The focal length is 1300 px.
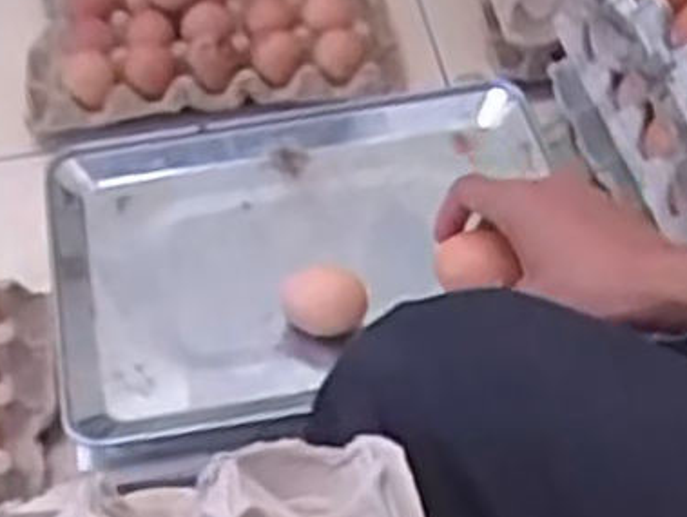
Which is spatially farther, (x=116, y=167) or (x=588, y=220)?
(x=116, y=167)

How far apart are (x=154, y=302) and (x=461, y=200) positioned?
0.207 meters

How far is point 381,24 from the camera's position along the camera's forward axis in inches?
42.00

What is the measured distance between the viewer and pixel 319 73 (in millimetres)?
1014

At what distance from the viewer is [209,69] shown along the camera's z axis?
1.005 meters

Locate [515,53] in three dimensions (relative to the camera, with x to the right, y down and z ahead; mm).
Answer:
(136, -163, 1037)

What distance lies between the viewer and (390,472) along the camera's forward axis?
1.380 feet

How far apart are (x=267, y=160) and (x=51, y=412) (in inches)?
8.55

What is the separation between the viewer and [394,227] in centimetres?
81.8

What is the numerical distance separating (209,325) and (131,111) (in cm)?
28.3

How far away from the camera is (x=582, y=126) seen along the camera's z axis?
922mm

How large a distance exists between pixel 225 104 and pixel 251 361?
0.310 metres

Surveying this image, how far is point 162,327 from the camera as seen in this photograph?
2.548ft

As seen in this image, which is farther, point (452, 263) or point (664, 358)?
point (452, 263)

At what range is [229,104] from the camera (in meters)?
1.013

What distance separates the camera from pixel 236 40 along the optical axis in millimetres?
1022

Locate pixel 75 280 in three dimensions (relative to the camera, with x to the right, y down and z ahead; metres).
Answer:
(-0.164, 0.013, 0.790)

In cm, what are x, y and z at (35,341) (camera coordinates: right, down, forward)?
(-21.0, 5.7, 87.9)

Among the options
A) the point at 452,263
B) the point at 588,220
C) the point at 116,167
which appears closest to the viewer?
the point at 588,220

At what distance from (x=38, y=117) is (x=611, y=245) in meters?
0.566

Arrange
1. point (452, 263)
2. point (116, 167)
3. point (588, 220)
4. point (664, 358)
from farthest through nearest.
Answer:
point (116, 167) → point (452, 263) → point (588, 220) → point (664, 358)

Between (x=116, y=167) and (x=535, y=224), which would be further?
(x=116, y=167)

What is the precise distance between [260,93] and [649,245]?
465 millimetres
